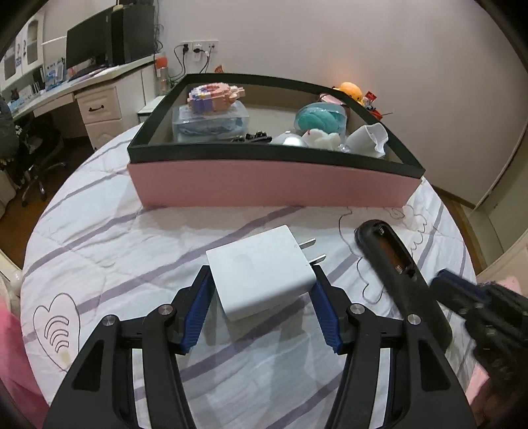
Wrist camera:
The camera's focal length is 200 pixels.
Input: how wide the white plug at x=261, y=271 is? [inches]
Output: 1.9 in
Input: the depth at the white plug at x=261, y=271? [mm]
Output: 103 mm
